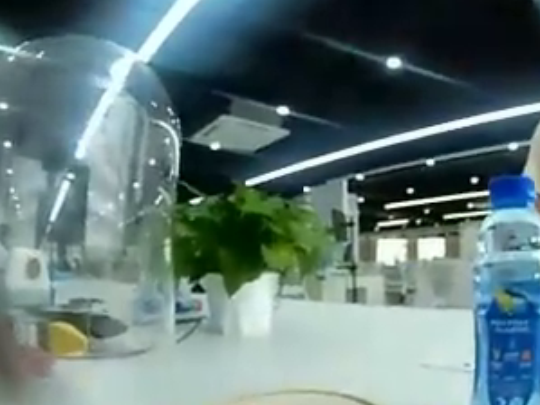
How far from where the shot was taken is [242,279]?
717mm

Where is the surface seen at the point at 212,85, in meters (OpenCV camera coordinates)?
(-0.641, -1.223, 3.896)

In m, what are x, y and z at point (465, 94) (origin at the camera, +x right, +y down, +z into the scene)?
(1.994, -1.182, 3.543)

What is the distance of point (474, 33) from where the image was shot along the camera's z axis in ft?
8.94

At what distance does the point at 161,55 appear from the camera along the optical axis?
11.186 feet

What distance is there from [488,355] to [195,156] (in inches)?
213.15

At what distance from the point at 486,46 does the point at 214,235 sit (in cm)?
325.6

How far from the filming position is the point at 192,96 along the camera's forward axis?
13.430ft

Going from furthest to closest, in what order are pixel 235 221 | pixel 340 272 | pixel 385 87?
pixel 340 272
pixel 385 87
pixel 235 221

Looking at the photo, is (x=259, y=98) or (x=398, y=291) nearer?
(x=259, y=98)

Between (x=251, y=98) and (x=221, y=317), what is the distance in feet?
11.74

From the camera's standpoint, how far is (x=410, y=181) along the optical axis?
5.38 m

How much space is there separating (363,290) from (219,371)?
4126 millimetres

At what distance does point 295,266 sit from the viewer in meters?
0.76

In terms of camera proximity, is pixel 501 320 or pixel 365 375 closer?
pixel 501 320

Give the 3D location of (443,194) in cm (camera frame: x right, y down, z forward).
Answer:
(248.5, -14.5, 512.4)

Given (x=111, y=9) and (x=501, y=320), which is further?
(x=111, y=9)

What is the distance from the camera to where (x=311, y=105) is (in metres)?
4.13

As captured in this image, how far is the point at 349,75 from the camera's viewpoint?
11.694 ft

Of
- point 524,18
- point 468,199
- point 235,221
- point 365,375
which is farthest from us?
point 468,199

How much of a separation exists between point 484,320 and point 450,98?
402.6 centimetres

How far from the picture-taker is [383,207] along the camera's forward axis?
5551 millimetres

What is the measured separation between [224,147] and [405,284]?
119.35 inches
